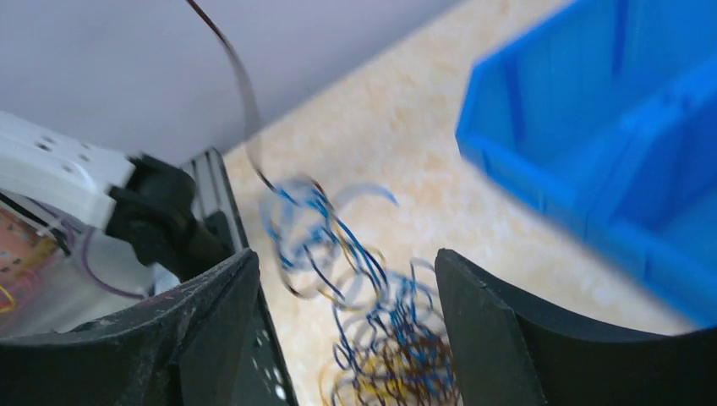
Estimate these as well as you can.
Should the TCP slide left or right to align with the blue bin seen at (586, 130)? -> right
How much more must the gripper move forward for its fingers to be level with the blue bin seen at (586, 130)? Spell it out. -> twenty-one centimetres
